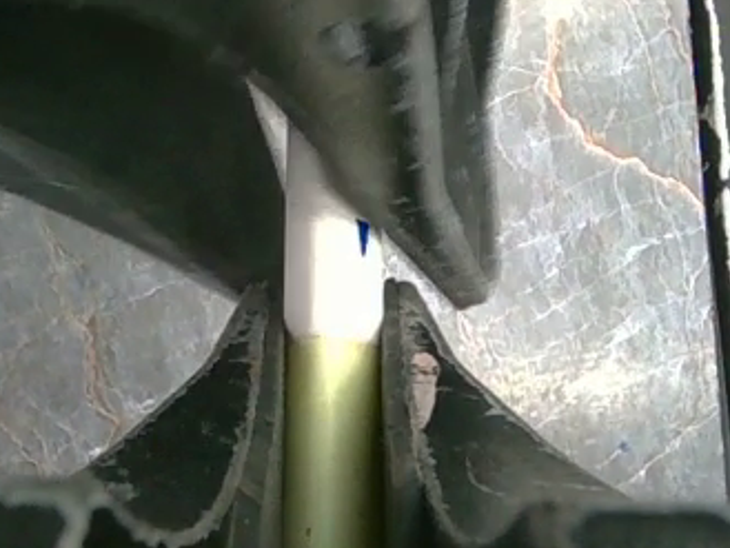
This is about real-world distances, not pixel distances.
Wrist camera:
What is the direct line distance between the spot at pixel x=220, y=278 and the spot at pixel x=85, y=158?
Approximately 0.036 meters.
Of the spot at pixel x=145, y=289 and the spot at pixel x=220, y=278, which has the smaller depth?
The spot at pixel x=220, y=278.
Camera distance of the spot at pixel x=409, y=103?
Approximately 0.090 meters.
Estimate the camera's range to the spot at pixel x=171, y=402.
Approximately 0.099 meters.
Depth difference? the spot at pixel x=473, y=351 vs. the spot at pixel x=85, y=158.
Approximately 0.181 meters.
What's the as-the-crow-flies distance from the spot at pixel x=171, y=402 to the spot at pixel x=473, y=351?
Approximately 0.201 meters.
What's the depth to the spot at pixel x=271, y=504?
Approximately 0.090 meters.
